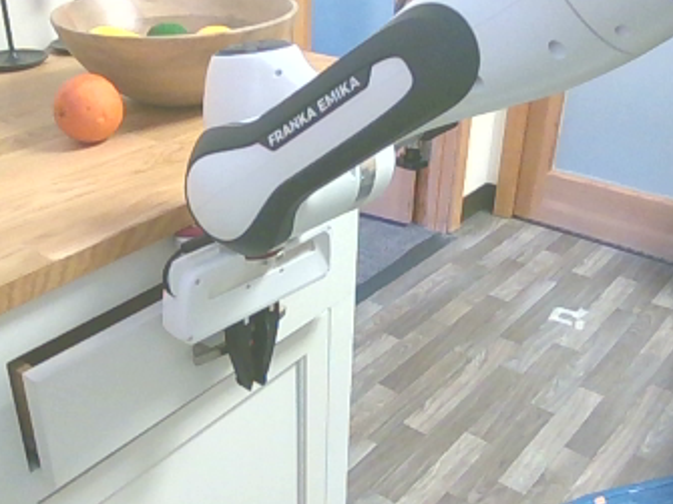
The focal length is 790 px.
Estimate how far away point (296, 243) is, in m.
0.767
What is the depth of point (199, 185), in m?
0.570
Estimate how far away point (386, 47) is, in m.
0.460
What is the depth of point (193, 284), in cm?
69.1
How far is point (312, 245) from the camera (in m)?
0.791
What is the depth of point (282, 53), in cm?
63.9
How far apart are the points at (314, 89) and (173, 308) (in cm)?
27.7
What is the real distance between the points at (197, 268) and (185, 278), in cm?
1.4
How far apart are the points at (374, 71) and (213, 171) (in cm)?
14.4
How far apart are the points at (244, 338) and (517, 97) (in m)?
0.391
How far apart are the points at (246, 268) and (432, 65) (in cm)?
33.1
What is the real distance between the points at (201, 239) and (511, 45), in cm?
33.9
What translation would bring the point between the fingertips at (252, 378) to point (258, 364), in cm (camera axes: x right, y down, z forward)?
0.6, -1.6, -1.2
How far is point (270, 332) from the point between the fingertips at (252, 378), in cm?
5.9
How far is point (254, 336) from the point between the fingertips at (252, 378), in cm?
6.3
